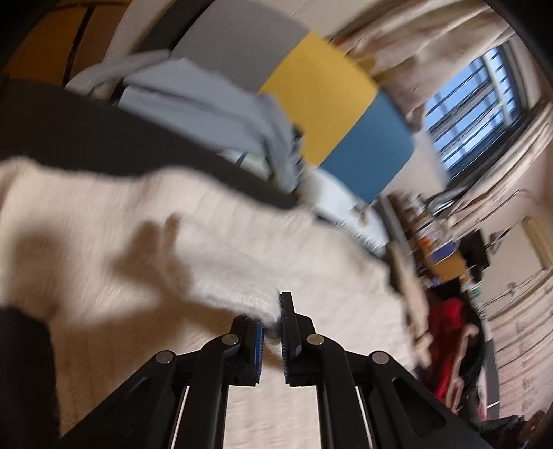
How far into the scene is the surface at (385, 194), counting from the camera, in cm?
Roughly 128.5 cm from the viewpoint.
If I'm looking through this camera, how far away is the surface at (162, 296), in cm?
Its depth is about 11.6 cm.
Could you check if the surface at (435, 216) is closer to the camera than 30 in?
no
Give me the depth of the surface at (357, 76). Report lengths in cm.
About 59.5 cm from the camera.
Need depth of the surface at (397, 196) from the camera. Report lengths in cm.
About 125.7 cm from the camera.
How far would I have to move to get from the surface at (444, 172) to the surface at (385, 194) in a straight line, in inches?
My estimate is 23.7 in.
